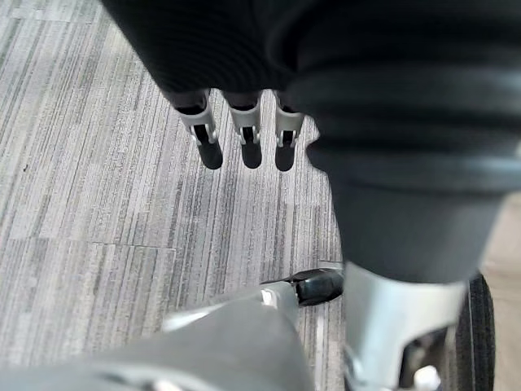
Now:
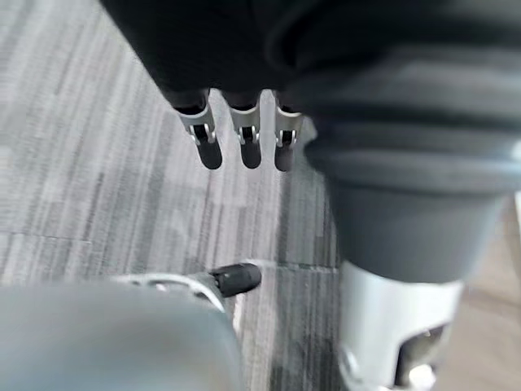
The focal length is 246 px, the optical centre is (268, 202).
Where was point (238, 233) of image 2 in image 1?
[315, 235]
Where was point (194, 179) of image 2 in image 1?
[265, 181]
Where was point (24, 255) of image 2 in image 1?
[117, 263]
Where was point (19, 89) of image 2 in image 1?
[102, 108]
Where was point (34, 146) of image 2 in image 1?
[119, 160]
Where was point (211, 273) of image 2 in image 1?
[289, 279]
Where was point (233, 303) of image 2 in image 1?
[315, 312]
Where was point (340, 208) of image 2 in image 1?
on the gripper
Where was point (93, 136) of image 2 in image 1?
[169, 146]
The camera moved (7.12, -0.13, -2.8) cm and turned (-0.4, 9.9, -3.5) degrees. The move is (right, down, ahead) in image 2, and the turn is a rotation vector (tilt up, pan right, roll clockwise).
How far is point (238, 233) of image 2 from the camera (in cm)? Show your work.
In image 1: (315, 235)
Lens distortion: small
Corrected for the turn = (315, 235) rotated by (0.4, -9.9, 3.5) degrees = (270, 234)
Disparity in x = 270 − 238 = 32 px
Pixels from centre = 270 − 268 = 2 px
Depth = (focal length × move right − pixels from centre × move ahead) ÷ disparity = (246 × 7.12 − 2 × (-2.8)) ÷ 32 = (1751.52 − (-5.6)) ÷ 32 = 1757.12 ÷ 32 = 54.9 cm
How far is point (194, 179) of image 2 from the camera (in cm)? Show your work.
In image 1: (265, 181)
Lens distortion: small
Corrected for the turn = (265, 181) rotated by (0.4, -9.9, 3.5) degrees = (223, 177)
Disparity in x = 223 − 194 = 29 px
Pixels from centre = 223 − 268 = -45 px
Depth = (focal length × move right − pixels from centre × move ahead) ÷ disparity = (246 × 7.12 − (-45) × (-2.8)) ÷ 29 = (1751.52 − 126) ÷ 29 = 1625.52 ÷ 29 = 56.1 cm
